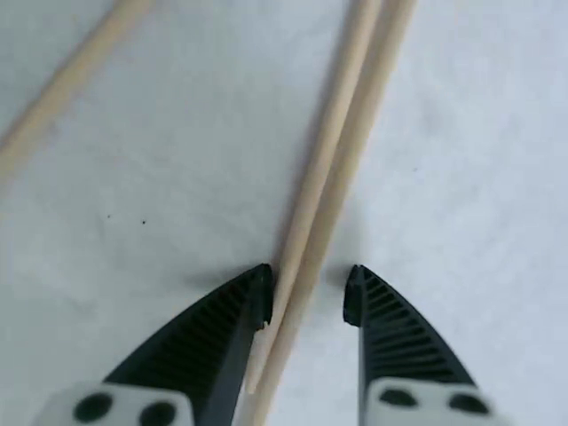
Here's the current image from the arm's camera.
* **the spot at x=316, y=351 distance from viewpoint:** 15 centimetres
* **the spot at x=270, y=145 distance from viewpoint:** 13 centimetres
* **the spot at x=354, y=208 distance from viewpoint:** 14 centimetres
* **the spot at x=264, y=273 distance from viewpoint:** 13 centimetres
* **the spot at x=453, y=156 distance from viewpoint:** 14 centimetres
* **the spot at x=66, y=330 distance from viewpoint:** 14 centimetres
